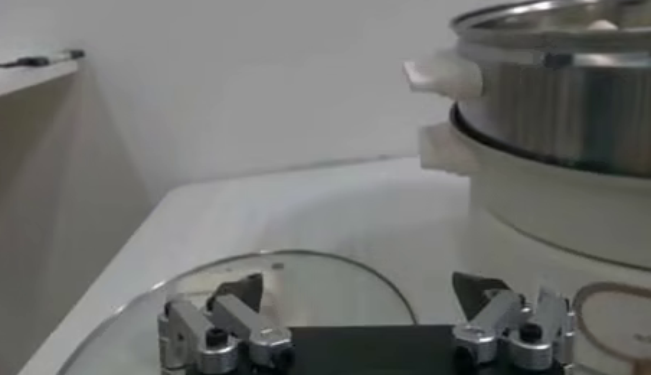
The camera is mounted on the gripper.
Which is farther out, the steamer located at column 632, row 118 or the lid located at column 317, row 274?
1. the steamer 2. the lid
2.
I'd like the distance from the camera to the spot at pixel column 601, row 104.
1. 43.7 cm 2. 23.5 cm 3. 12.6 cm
2.
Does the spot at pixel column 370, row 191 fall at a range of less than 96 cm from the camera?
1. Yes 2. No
1.
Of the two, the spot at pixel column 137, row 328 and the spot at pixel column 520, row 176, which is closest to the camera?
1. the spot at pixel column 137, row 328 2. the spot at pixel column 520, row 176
2.
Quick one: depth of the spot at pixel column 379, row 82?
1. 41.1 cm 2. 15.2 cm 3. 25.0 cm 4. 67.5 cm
4.
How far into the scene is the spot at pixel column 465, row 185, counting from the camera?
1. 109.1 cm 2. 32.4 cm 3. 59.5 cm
3.
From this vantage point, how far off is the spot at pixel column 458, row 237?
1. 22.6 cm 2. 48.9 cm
2.
